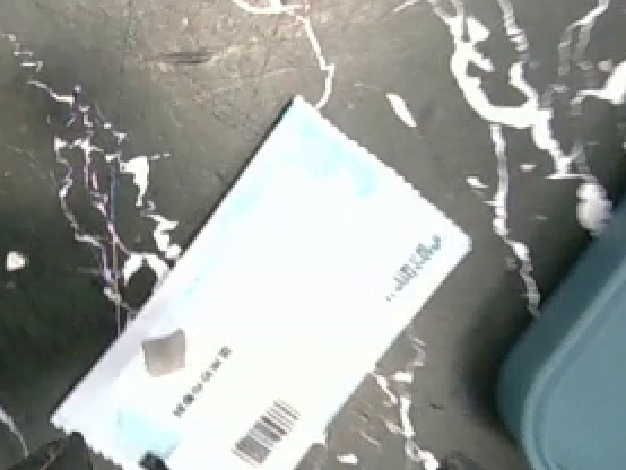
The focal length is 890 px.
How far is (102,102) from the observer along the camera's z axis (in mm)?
211

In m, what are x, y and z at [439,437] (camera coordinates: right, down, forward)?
(0.035, 0.056, 0.244)

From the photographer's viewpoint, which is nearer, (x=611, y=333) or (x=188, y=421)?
(x=188, y=421)

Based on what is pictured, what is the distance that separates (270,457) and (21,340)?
7.1 centimetres

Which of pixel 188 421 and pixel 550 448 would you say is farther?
pixel 550 448

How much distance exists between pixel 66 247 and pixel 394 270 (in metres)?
0.083

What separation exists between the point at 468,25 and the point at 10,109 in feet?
0.371

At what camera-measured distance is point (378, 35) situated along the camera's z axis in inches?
8.84

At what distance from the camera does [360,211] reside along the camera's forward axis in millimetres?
227

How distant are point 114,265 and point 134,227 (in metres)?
0.011

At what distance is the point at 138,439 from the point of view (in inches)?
8.79

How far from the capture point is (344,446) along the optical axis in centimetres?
23.8

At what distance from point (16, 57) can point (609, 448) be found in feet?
0.630

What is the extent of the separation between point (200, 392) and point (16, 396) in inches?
1.81

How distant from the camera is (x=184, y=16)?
0.213 metres

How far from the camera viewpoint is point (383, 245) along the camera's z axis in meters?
0.230

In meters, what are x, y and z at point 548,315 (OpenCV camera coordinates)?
(0.062, 0.022, 0.236)

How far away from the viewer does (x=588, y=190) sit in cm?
24.4

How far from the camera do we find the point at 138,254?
21.8 cm

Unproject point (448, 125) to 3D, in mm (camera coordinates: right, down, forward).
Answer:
(34, -27, 232)

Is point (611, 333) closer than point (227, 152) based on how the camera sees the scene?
No
